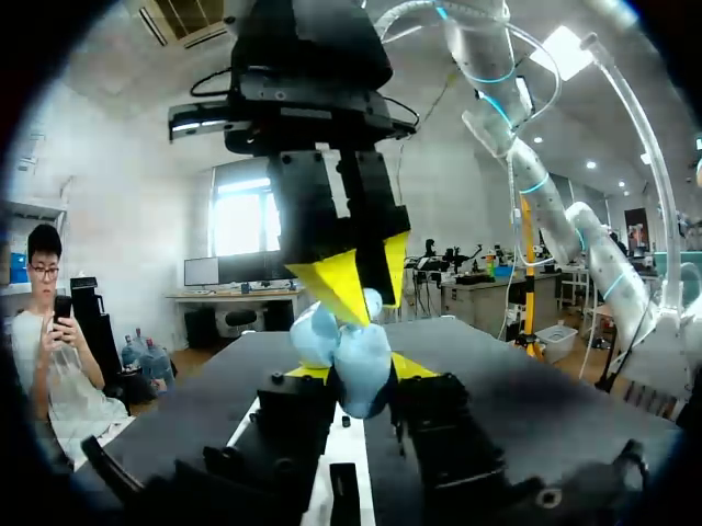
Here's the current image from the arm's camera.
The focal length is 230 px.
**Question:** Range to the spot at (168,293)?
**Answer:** The z-distance from the camera to the spot at (168,293) is 6.6ft.

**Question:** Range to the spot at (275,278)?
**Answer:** The z-distance from the camera to the spot at (275,278) is 7.9ft.

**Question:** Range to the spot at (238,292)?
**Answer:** The z-distance from the camera to the spot at (238,292) is 7.0ft.

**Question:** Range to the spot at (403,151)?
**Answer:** The z-distance from the camera to the spot at (403,151) is 9.1ft.

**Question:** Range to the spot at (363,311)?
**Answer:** The z-distance from the camera to the spot at (363,311) is 0.3ft.

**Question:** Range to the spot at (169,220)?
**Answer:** The z-distance from the camera to the spot at (169,220) is 6.8ft.

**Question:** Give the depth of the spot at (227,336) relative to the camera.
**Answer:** Looking through the camera, the spot at (227,336) is about 8.3ft away.

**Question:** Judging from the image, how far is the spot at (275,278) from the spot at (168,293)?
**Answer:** The distance from the spot at (275,278) to the spot at (168,293) is 4.6ft.

